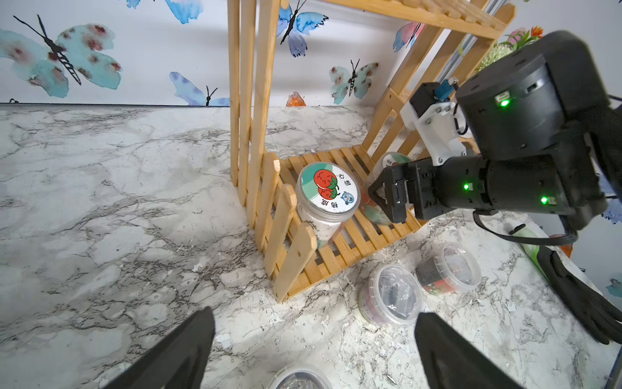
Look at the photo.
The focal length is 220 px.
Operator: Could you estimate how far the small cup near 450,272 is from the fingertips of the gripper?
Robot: 29.3 cm
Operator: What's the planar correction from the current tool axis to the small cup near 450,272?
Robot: right: 19.4 cm, down: 14.0 cm
